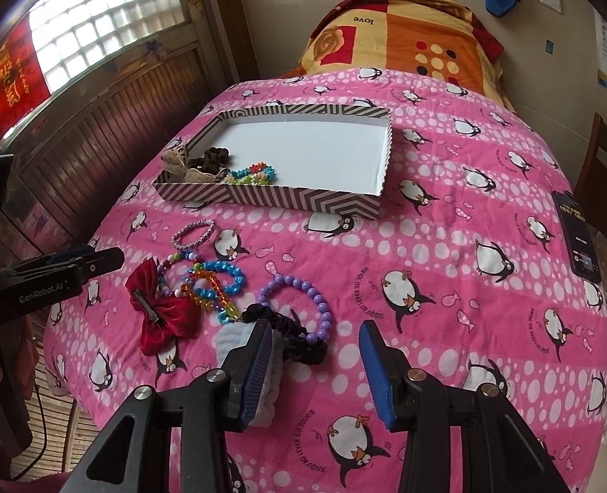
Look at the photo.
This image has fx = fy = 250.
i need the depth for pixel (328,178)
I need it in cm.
32.1cm

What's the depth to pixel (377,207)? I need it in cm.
25.3cm

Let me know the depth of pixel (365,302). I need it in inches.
8.6in

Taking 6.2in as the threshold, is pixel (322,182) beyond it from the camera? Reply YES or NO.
YES

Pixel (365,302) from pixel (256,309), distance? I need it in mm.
96mm

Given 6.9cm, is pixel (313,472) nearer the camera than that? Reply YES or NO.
NO

